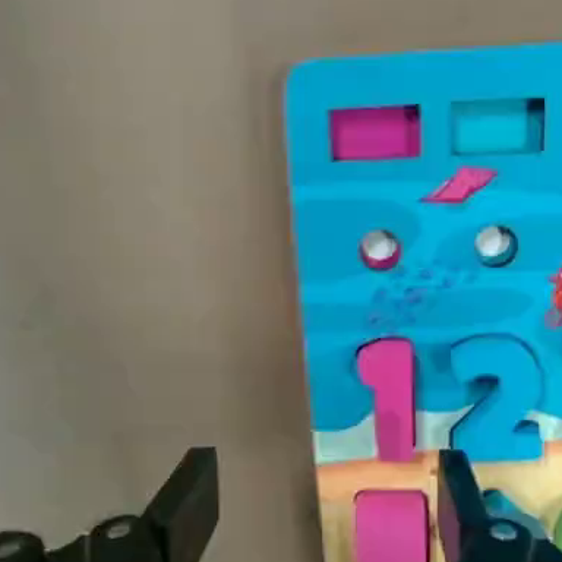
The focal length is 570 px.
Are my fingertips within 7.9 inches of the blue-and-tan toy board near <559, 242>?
Yes.
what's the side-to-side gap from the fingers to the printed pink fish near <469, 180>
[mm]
Right: 36 millimeters.
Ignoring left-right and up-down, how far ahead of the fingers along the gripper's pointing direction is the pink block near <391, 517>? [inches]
0.5 inches.
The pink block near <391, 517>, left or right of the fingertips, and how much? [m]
Right: 0.018 meters.
